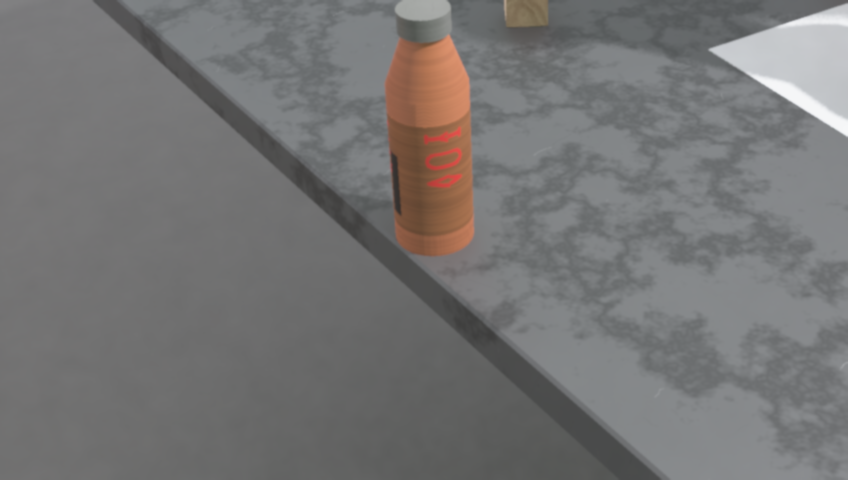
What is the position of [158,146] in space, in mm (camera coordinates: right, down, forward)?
(-446, -157, 2185)

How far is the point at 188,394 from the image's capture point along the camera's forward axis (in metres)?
1.686

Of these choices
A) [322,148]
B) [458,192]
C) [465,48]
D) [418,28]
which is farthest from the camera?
[465,48]

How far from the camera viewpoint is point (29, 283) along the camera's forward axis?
6.217 ft

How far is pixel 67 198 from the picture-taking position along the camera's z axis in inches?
81.53

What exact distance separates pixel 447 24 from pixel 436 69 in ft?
0.081

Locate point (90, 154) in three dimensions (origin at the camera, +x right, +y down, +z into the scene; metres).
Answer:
(-0.558, -0.143, 2.175)

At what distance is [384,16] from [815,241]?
16.12 inches

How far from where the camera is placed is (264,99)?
92.7 centimetres

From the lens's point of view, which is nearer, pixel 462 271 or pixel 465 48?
pixel 462 271

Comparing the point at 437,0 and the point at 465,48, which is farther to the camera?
the point at 465,48

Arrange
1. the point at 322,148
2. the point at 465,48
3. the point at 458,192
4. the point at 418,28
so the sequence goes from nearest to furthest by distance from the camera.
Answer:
the point at 418,28, the point at 458,192, the point at 322,148, the point at 465,48

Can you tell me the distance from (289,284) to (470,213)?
3.679ft

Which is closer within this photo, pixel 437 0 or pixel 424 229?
pixel 437 0

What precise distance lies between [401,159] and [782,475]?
0.269 metres

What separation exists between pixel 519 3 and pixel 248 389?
85.2 cm

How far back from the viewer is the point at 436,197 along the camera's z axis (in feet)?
2.436

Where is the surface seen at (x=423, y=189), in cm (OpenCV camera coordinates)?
(0.0, -2.9, 74.0)

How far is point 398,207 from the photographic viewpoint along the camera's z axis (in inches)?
29.93

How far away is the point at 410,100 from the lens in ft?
2.321

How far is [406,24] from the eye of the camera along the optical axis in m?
0.691

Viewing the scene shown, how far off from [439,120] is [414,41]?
0.047 meters

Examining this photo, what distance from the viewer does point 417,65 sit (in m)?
0.701
